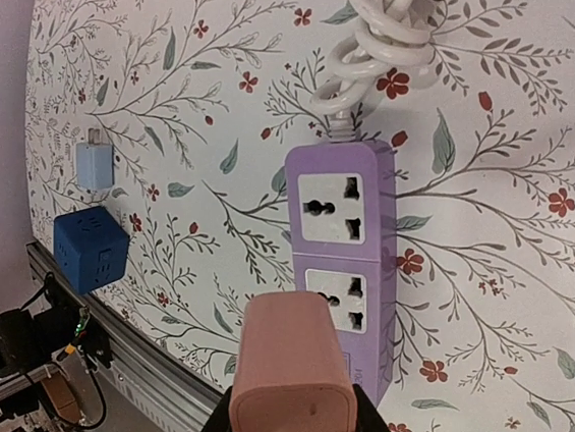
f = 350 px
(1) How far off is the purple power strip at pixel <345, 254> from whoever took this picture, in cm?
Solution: ~16.8 centimeters
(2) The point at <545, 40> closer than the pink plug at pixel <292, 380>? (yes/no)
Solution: no
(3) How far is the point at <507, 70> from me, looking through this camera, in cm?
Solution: ~13.4 centimeters
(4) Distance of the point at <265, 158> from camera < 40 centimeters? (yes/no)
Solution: yes
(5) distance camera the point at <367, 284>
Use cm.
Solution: ~16.5 centimeters
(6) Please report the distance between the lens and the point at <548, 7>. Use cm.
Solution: ~11.3 centimeters
